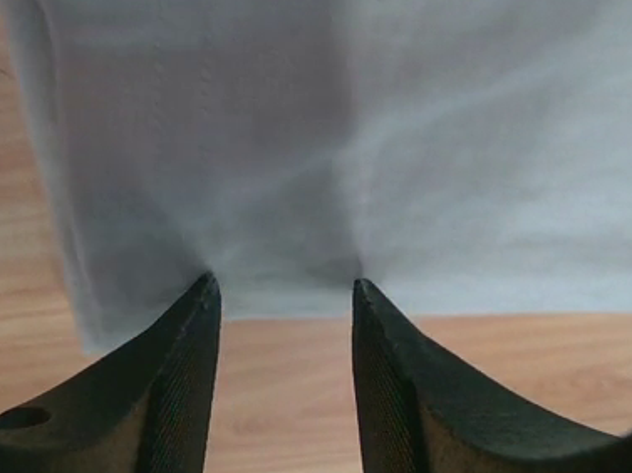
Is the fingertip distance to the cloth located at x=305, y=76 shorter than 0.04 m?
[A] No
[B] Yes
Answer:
[A] No
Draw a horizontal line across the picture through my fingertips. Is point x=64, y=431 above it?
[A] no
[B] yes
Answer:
[A] no
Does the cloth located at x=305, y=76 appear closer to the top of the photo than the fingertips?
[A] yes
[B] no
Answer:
[A] yes
